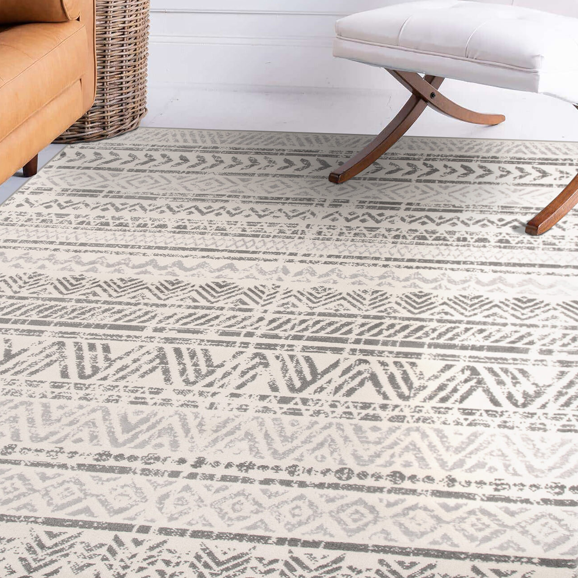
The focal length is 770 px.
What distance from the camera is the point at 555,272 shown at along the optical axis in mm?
1705

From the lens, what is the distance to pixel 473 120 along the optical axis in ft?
8.13

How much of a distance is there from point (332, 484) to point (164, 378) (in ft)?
1.27

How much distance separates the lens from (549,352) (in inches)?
56.4

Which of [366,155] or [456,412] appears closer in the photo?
[456,412]

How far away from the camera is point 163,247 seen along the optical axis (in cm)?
182

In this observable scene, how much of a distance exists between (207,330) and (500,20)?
1.02 meters

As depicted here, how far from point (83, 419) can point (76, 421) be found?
0.01 m

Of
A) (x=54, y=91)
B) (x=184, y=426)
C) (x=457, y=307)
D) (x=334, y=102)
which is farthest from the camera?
(x=334, y=102)

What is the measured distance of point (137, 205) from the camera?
6.66ft

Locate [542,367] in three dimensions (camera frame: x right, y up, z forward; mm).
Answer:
(452, -140, 1390)

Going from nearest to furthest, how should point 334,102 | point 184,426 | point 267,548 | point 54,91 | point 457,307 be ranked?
point 267,548 → point 184,426 → point 457,307 → point 54,91 → point 334,102

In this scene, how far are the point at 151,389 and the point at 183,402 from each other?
73 millimetres

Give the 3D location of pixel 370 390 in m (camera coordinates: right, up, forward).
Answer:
(0.14, -0.17, 1.33)

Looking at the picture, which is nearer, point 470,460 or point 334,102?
point 470,460

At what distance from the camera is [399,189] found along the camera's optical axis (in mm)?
2117

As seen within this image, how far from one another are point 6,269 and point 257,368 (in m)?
0.68

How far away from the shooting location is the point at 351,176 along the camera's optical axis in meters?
2.17

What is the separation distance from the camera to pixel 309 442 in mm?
1210

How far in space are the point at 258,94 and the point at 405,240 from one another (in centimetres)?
138

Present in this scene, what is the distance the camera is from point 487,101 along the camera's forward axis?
2.86 meters

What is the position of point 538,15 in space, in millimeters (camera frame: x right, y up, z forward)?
(637, 699, 1974)

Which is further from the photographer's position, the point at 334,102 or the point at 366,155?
the point at 334,102
